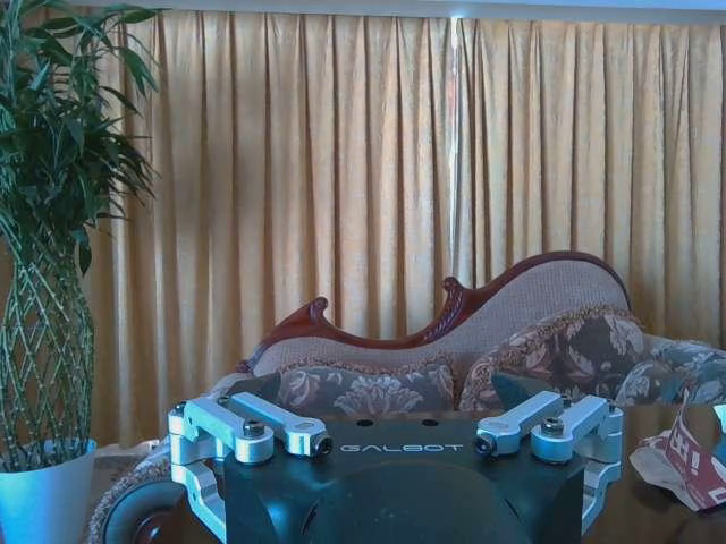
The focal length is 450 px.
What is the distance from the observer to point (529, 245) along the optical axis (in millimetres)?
2514

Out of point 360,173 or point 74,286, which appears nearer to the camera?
point 74,286

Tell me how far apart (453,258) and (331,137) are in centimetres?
92.1

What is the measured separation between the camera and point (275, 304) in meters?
2.409

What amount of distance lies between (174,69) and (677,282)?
302.8 cm

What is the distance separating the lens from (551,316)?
1.749 m

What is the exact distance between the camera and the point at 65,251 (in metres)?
1.674

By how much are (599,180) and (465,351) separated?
142.2cm

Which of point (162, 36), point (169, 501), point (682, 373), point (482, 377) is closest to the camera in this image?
point (169, 501)

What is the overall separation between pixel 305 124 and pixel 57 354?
1.553 m

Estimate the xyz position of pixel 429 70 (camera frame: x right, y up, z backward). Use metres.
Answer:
(0.345, 1.112, -2.391)

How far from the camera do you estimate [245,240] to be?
2.375 m

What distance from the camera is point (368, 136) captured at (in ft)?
7.836

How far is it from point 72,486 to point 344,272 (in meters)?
1.475

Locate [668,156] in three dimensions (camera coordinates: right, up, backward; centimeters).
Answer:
(174.4, 69.4, -254.8)

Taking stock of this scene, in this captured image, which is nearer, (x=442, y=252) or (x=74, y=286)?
(x=74, y=286)

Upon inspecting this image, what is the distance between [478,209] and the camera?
2465mm

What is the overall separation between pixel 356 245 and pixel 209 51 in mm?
1264

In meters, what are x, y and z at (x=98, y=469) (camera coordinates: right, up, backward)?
(-1.358, -0.979, -2.254)

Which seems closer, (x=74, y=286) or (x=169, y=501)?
(x=169, y=501)

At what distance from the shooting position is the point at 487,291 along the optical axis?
193.4cm

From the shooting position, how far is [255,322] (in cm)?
240.4

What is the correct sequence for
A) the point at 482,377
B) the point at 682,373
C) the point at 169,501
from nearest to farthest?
1. the point at 169,501
2. the point at 682,373
3. the point at 482,377
